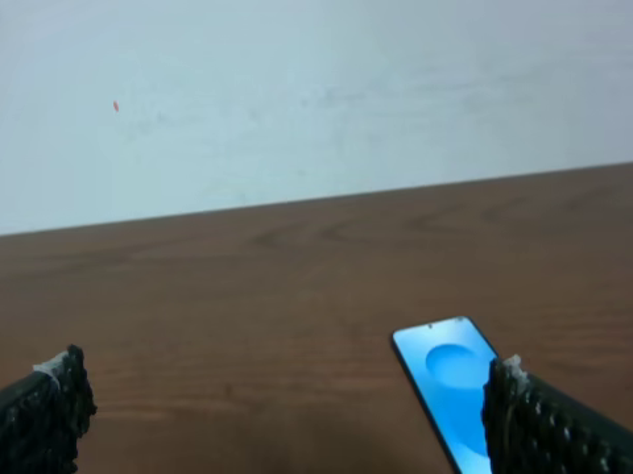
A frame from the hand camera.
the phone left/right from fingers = right by 12.6 cm
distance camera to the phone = 35.4 cm
